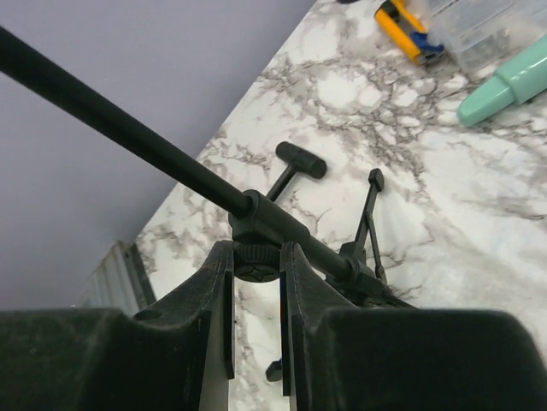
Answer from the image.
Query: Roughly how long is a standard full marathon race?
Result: About 42 kilometres (26 miles)
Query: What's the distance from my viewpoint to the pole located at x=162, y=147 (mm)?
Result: 112
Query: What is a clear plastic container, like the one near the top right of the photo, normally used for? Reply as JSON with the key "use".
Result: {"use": "storing and holding small items"}
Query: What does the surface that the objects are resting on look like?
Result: White and grey marble pattern
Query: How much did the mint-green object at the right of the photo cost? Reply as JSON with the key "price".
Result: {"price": "can't tell from the photo"}
